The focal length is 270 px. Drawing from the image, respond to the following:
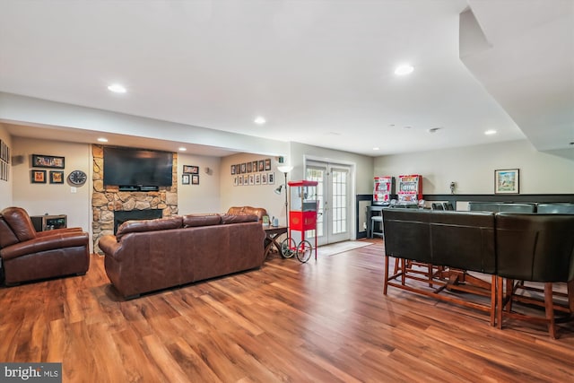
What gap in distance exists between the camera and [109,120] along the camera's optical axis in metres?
3.50

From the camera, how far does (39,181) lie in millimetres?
5270

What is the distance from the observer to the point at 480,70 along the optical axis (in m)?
1.86

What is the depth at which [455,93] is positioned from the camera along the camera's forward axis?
9.55 feet

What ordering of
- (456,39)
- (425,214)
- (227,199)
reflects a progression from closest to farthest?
(456,39) < (425,214) < (227,199)

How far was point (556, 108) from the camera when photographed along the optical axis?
108 inches

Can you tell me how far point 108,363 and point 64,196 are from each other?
16.5ft

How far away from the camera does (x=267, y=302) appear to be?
9.79ft

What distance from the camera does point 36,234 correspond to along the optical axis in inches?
155

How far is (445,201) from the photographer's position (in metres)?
6.49

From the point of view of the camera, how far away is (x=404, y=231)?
9.84 ft

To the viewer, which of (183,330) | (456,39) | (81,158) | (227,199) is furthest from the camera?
(227,199)

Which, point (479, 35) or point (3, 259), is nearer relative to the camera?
point (479, 35)

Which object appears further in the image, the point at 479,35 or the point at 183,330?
the point at 183,330

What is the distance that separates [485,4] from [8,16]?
2664 mm

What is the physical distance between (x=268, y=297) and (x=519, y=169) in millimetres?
5793

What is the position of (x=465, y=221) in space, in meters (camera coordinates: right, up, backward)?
(1.71, -0.29, -2.57)

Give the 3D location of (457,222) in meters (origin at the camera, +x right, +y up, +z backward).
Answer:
(1.66, -0.31, -2.61)

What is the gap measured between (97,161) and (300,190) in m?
4.43

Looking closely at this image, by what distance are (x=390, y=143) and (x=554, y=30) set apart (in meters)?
4.49

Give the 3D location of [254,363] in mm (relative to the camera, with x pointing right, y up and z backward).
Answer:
(-236, -1242, -1930)

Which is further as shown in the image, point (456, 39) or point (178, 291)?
point (178, 291)

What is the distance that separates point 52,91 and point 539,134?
6271 millimetres
